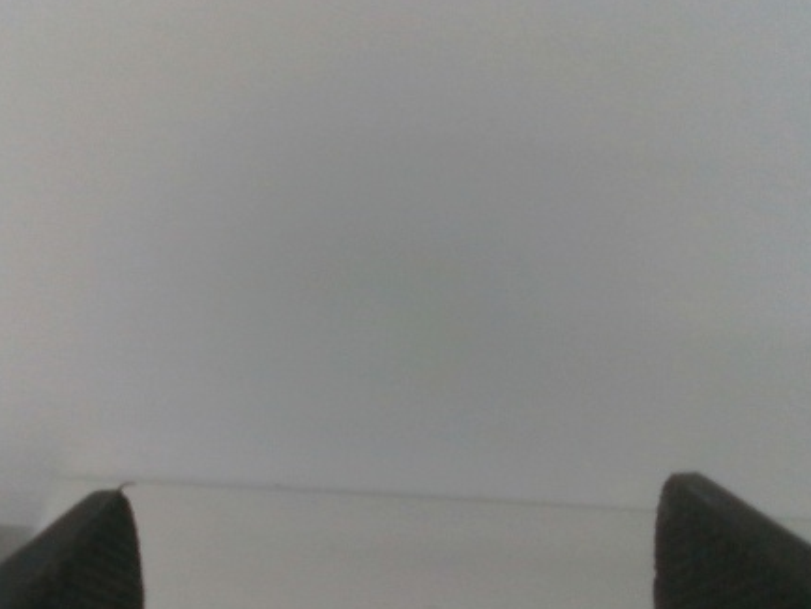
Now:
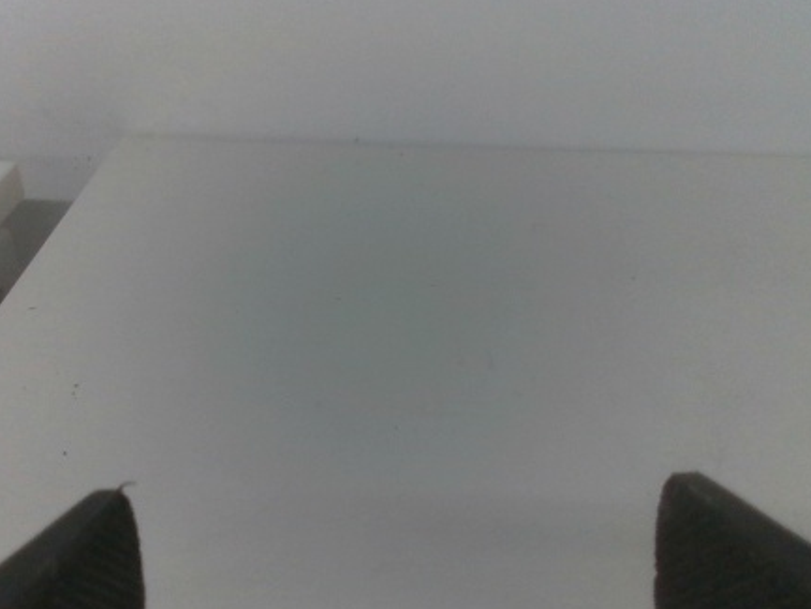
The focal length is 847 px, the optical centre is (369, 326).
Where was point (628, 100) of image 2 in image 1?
[498, 460]
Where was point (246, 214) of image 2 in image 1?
[159, 591]
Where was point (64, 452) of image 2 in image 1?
out of view
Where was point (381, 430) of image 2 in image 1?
out of view
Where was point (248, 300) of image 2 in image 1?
out of view
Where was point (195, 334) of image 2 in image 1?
out of view
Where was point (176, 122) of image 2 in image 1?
[101, 469]
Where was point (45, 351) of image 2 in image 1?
out of view
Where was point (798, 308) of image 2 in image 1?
out of view
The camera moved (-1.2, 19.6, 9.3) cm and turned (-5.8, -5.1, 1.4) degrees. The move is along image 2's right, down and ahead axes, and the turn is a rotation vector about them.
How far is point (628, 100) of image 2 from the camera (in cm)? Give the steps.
Same point in image 1: (498, 460)
Lens distortion: small
With the camera's turn undone = (498, 460) rotated by (5.8, 5.1, -1.4) degrees = (577, 371)
Disparity in y = 371 − 100 = 271 px
Pixels from centre = 371 − 326 = 45 px
Depth = (focal length × move down − pixels from centre × move ahead) ÷ disparity = (847 × 19.6 − 45 × 9.3) ÷ 271 = (16601.2 − 418.5) ÷ 271 = 16182.7 ÷ 271 = 59.7 cm
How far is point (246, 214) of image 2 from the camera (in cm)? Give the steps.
Same point in image 1: (159, 591)
Lens distortion: small
With the camera's turn undone = (159, 591) rotated by (5.8, 5.1, -1.4) degrees = (247, 500)
Disparity in y = 500 − 214 = 286 px
Pixels from centre = 500 − 326 = 174 px
Depth = (focal length × move down − pixels from centre × move ahead) ÷ disparity = (847 × 19.6 − 174 × 9.3) ÷ 286 = (16601.2 − 1618.2) ÷ 286 = 14983 ÷ 286 = 52.4 cm
